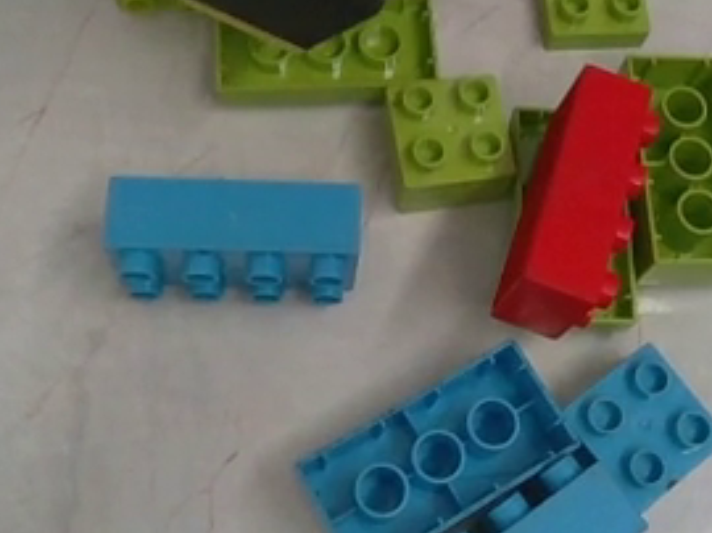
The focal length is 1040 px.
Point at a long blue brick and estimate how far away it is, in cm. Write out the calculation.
Location: (233, 236)
Opposite edges: (107, 235), (360, 244)
Size in pixels = sqrt((360 - 107)**2 + (244 - 235)**2) = 253 px
Actual size ~ 6.2 cm
Distance = focal length * actual size / size in pixels = 1040 * 6.2 / 253 = 25.5 cm
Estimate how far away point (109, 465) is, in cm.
26.4
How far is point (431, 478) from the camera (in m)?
0.25
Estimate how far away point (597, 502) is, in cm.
24.1
